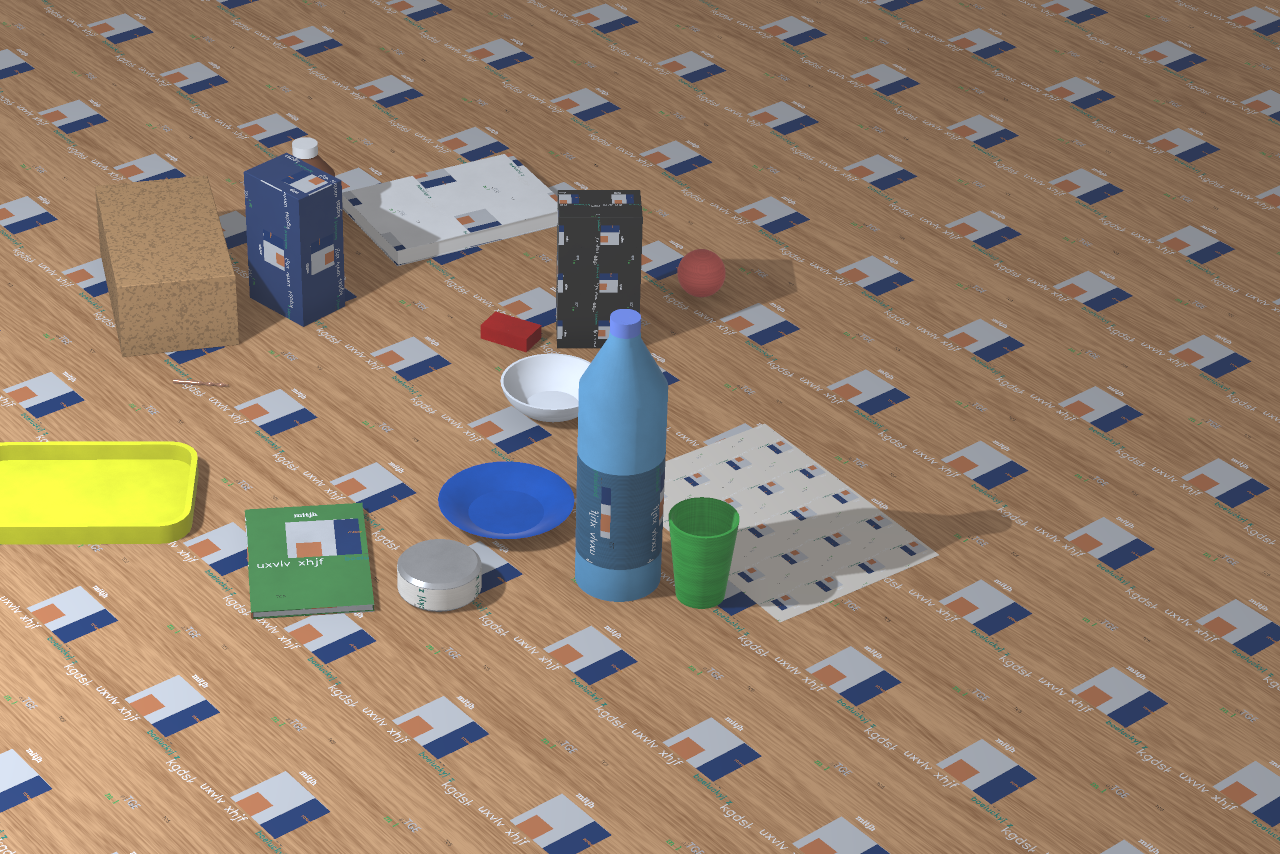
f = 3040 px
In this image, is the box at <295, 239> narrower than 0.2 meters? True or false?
true
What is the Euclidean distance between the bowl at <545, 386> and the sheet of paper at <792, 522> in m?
I'd say 0.36 meters.
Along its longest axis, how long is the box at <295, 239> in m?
Estimated 0.19 meters.
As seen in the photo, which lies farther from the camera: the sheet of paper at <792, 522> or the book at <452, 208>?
The book is the more distant one.
